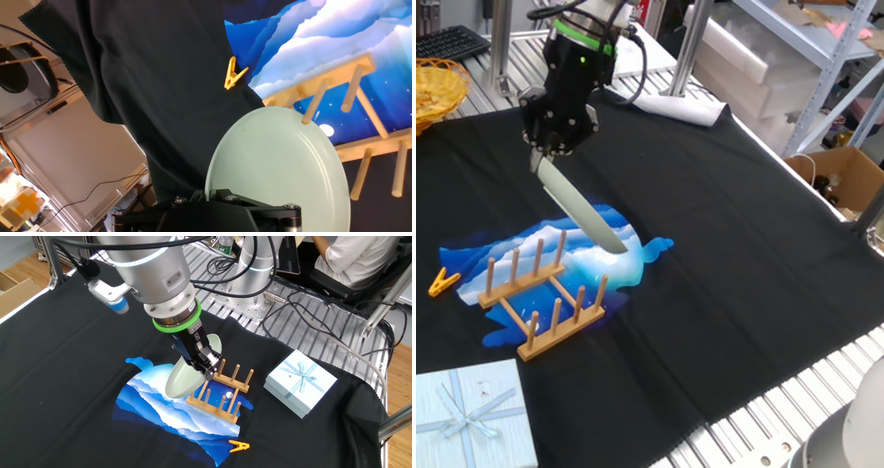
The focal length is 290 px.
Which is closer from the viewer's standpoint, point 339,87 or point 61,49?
point 339,87

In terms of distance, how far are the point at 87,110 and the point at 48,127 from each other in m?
0.282

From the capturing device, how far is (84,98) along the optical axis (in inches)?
80.80

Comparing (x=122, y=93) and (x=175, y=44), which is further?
(x=122, y=93)

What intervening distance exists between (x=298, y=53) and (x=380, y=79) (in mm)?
103

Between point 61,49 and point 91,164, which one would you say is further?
point 91,164

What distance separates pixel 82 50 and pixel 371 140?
0.585m

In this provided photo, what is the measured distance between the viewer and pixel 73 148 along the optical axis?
191.5 centimetres

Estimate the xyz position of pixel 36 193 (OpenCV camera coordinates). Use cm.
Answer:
(-105.2, 44.8, 178.1)

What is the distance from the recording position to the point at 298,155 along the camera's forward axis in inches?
9.72

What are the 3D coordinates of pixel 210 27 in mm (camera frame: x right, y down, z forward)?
(2, -140, 441)

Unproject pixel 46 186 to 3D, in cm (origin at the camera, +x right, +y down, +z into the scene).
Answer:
(-97.3, 39.8, 175.3)

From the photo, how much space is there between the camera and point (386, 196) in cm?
44.3

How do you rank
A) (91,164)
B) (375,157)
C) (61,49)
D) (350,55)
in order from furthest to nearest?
(91,164) → (61,49) → (375,157) → (350,55)

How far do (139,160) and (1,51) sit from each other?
1.195 metres

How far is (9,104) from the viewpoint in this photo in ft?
5.584

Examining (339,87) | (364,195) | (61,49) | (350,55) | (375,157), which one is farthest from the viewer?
(61,49)

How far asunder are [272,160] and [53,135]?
75.32 inches

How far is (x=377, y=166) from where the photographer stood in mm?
422

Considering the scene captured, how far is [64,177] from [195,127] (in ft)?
5.120

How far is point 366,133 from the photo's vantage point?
1.321 ft

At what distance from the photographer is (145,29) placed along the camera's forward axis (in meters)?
0.514

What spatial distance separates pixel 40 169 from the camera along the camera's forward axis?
68.88 inches
